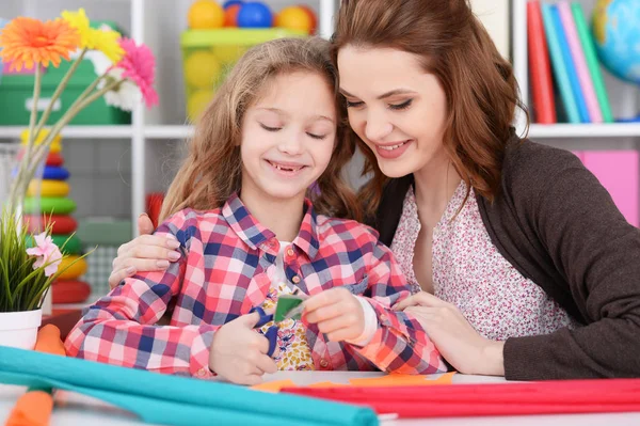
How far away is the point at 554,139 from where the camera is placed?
253 cm

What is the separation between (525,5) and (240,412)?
1.80 m

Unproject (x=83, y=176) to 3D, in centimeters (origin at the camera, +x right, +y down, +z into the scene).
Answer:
(-83, -13, 280)

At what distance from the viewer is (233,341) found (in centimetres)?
105

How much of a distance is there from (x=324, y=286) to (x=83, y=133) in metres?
1.38

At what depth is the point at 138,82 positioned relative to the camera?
1750 mm

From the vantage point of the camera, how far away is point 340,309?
3.31ft

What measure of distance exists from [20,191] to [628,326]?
1.13 meters

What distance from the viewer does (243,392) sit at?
0.79 metres

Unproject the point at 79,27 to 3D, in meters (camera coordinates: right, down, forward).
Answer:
(-0.49, -0.38, 1.62)

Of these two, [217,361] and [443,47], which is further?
[443,47]

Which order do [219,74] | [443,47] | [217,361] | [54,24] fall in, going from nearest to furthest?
[217,361] → [443,47] → [54,24] → [219,74]

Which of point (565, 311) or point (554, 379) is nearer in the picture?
point (554, 379)

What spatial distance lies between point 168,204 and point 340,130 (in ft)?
1.12

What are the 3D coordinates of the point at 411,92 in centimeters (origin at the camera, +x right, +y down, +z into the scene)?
(15, -19, 129)

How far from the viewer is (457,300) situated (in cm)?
143

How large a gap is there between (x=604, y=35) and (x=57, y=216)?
1.63 meters

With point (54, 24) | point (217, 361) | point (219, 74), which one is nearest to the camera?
point (217, 361)

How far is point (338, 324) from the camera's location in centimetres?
101

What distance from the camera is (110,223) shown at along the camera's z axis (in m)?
2.51

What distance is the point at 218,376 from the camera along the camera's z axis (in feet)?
3.59

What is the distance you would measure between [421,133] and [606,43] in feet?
3.88
